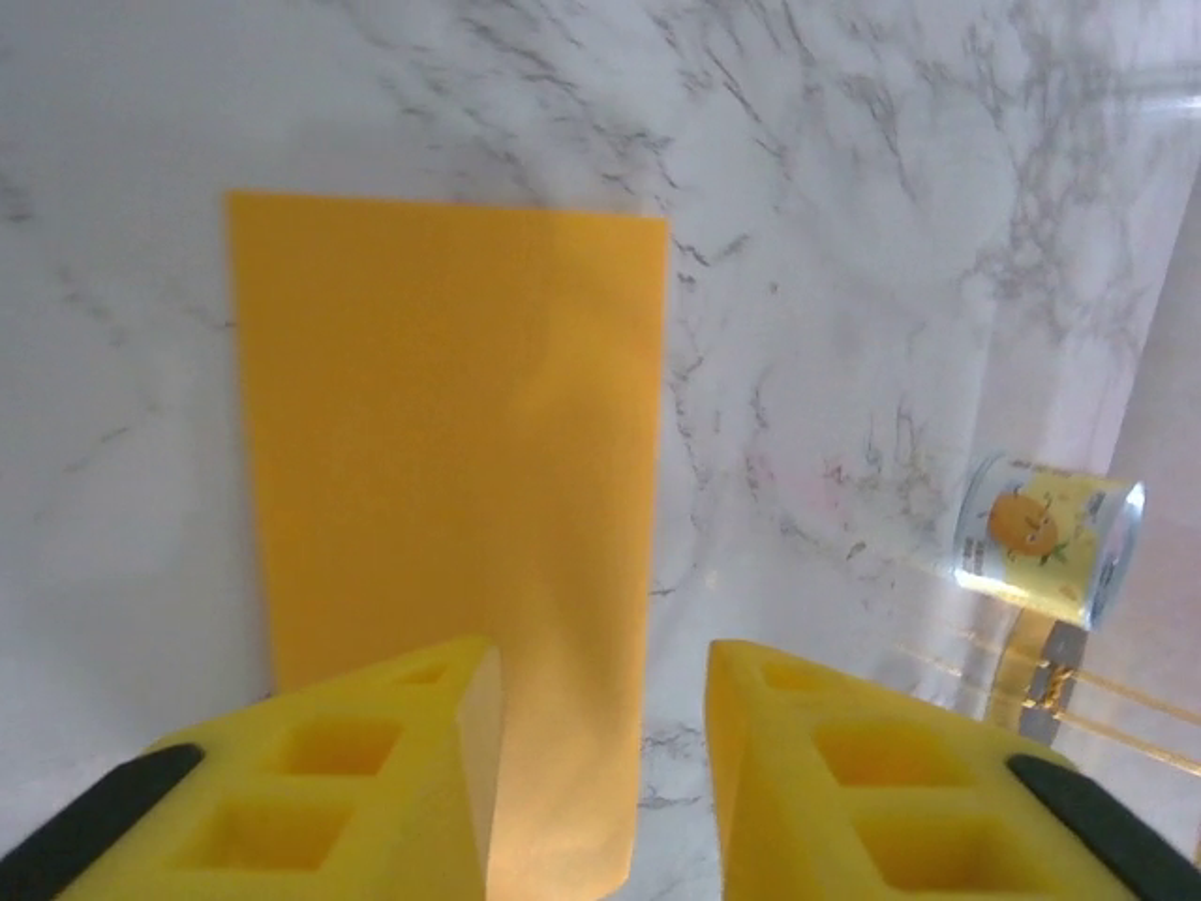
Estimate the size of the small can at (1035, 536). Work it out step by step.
Actual size ~ 8.2 cm
Opposite edges: (958, 517), (1128, 559)
Size in the image = sqrt((1128 - 958)**2 + (559 - 517)**2) = 175 px
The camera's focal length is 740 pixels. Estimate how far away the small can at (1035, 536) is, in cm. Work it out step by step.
Depth = focal length * actual size / size in the image = 740 * 8.2 / 175 = 34.7 cm
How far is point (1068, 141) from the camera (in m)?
0.359
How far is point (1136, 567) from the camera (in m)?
0.602
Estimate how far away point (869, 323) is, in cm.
26.0
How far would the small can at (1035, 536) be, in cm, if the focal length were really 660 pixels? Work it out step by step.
Depth = focal length * actual size / size in the image = 660 * 8.2 / 175 = 30.9 cm
